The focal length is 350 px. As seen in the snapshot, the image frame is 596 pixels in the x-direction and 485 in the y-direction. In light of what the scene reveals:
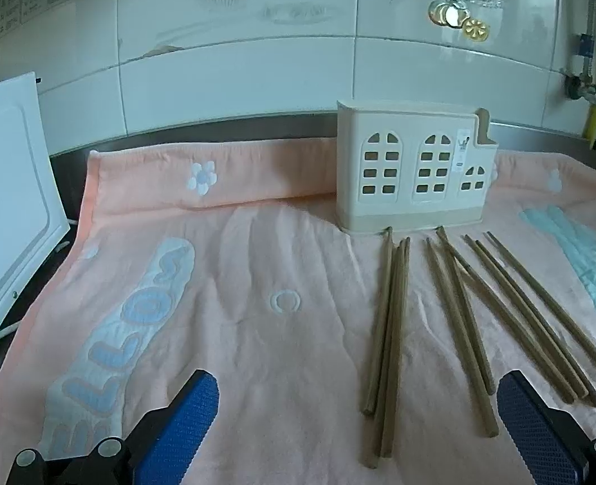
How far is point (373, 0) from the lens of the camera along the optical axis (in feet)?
1.232

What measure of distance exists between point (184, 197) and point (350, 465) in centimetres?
39.4

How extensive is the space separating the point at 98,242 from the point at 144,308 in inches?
7.04

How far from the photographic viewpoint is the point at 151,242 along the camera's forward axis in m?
0.407

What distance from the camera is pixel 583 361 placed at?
0.658 feet

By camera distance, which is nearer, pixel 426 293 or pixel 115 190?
pixel 426 293

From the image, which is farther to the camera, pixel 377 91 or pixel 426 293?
pixel 377 91

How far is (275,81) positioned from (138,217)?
0.856 ft

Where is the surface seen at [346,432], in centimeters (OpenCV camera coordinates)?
(2.6, 11.6, 18.8)

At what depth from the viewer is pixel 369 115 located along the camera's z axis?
1.053 ft

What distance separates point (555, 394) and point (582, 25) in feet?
1.962

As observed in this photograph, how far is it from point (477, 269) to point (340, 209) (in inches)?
6.66

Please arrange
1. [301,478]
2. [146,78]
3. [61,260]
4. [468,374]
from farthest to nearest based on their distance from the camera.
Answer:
[146,78], [61,260], [468,374], [301,478]

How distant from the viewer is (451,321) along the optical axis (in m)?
0.261

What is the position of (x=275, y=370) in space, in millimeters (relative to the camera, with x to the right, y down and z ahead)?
(-18, 90, 234)

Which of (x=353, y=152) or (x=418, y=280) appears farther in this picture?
(x=353, y=152)

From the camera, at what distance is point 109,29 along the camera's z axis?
0.369 metres

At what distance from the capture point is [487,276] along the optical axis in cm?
31.0

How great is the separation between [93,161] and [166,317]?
0.256 meters

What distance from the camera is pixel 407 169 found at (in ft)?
1.163

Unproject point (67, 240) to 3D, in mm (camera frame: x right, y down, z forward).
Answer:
(-339, -13, 426)

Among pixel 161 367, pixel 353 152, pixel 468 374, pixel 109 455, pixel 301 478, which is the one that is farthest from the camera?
pixel 353 152

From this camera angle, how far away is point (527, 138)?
449mm
